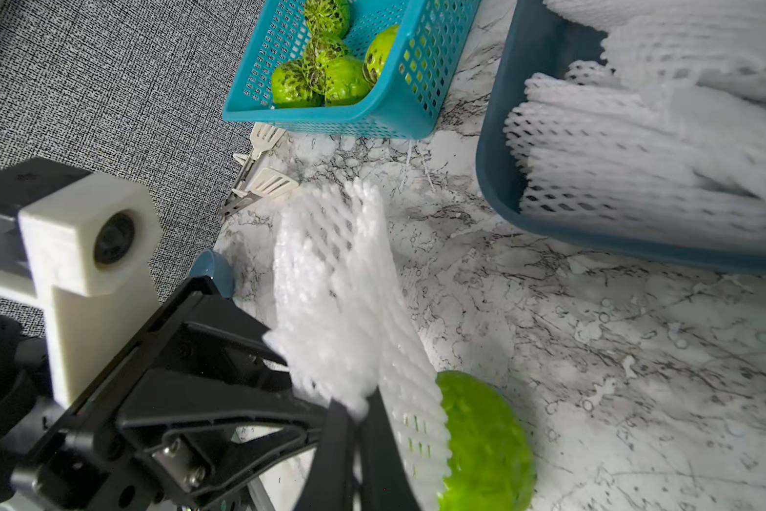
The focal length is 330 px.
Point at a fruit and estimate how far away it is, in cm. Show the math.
Location: (328, 5)
Edge pixels: (304, 10), (350, 10)
Apparent size = 350 − 304 = 46 px
Real size ≈ 6.7 cm
Depth = focal length × real size ÷ apparent size = 330 × 6.7 ÷ 46 = 48.1 cm
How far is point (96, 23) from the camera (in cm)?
54.0
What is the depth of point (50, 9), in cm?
50.4
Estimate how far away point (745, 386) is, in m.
0.155
